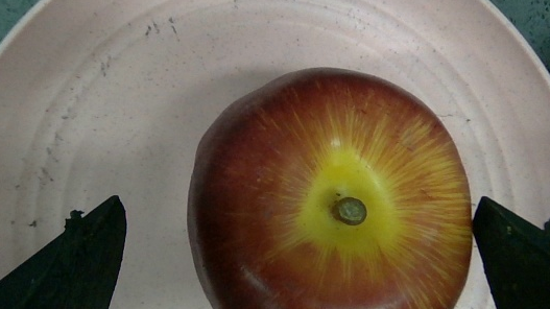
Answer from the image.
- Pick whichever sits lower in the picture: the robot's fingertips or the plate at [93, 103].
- The robot's fingertips are lower in the picture.
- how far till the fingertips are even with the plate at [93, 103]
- Estimated 2.6 in.
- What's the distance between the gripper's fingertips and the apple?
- 0.4 in.
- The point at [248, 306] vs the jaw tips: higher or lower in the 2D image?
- The point at [248, 306] is lower in the 2D image.
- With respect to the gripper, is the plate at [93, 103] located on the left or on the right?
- My answer: left.
